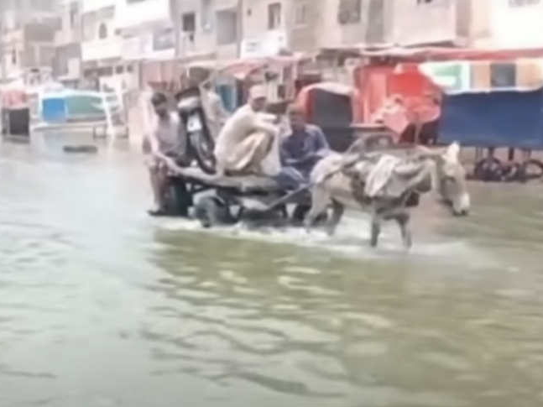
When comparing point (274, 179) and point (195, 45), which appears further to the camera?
point (195, 45)

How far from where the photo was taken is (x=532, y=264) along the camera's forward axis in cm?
487

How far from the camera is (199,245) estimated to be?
5.27 metres

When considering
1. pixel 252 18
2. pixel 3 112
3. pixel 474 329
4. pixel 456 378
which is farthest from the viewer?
pixel 3 112

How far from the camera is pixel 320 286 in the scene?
432cm

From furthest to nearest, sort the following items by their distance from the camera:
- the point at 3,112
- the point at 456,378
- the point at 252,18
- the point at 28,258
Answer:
the point at 3,112
the point at 252,18
the point at 28,258
the point at 456,378

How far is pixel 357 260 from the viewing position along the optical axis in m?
4.89

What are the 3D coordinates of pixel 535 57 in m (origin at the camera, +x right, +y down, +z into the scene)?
(1.93, -1.07, 8.03)

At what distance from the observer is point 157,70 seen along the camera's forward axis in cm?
804

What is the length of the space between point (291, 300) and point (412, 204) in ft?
4.26

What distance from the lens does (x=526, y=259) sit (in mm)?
4989

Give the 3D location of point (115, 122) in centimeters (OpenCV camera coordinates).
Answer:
(-134, -69, 935)

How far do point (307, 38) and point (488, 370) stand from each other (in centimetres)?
564

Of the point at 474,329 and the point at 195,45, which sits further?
the point at 195,45

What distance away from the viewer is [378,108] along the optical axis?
8503 millimetres

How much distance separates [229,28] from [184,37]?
1.19ft

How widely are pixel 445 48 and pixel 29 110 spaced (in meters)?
3.55

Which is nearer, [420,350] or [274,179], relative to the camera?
[420,350]

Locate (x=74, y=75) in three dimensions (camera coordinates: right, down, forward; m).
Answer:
(-1.57, -1.02, 8.68)

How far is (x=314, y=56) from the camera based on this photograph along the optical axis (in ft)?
27.9

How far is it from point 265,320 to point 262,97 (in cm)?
264

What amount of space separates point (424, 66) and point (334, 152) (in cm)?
241

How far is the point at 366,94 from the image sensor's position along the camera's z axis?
8556 mm
